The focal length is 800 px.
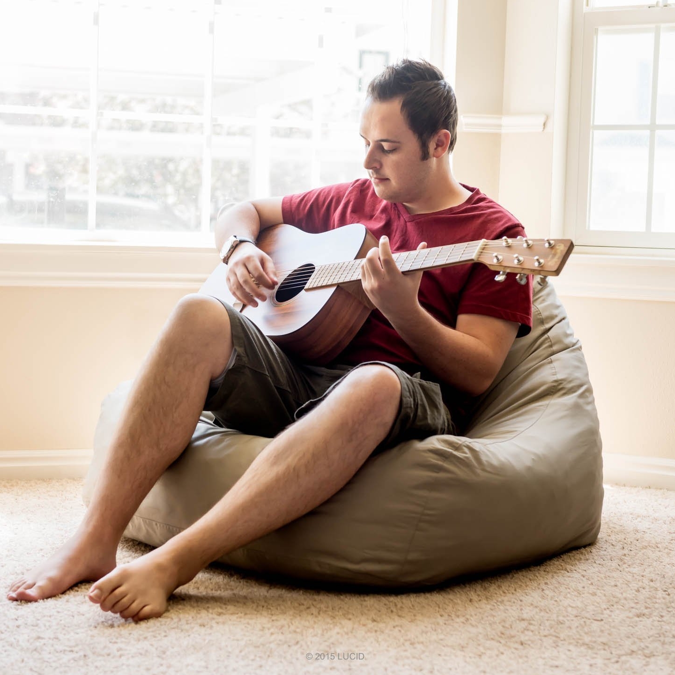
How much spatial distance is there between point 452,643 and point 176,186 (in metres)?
1.81

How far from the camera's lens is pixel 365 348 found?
1762 mm

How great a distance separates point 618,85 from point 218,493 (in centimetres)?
191

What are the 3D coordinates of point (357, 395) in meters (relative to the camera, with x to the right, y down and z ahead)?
(0.03, 0.10, 1.40)

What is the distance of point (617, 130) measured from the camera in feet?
8.50

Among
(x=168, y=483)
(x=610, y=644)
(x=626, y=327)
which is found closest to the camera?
(x=610, y=644)

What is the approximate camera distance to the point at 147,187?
8.49 ft

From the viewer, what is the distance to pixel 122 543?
1.78 metres

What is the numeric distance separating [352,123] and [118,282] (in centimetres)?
96

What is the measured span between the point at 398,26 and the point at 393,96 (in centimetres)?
108

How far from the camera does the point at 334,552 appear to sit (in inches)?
56.5

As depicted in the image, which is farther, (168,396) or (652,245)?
(652,245)

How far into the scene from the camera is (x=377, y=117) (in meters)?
1.78

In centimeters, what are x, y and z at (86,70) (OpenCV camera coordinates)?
(-79, -85, 252)

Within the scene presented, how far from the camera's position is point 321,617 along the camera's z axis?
1341 millimetres

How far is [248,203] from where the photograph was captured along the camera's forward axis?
2205 mm

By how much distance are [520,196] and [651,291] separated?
502 millimetres

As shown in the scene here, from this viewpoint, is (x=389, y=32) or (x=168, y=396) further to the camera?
(x=389, y=32)

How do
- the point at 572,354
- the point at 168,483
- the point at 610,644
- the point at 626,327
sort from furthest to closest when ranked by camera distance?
the point at 626,327
the point at 572,354
the point at 168,483
the point at 610,644

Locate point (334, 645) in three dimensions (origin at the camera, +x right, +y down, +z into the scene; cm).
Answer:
(-1, 47, 123)

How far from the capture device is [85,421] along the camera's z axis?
2.45 meters

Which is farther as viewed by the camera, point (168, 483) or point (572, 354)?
point (572, 354)

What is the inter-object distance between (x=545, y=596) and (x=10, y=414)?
1655 millimetres
